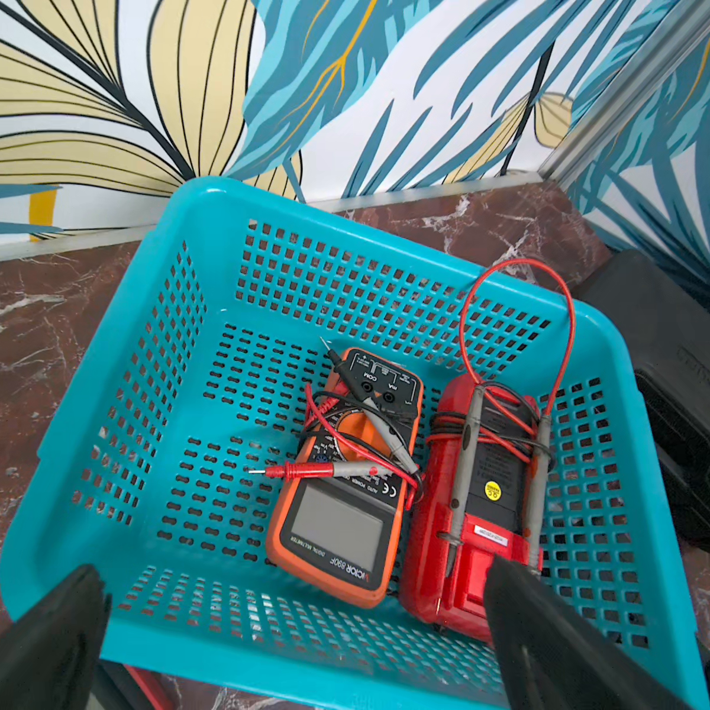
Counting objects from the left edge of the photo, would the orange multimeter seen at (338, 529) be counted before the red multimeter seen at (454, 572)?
Yes.
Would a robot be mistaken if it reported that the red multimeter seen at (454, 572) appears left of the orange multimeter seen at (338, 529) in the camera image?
Yes.
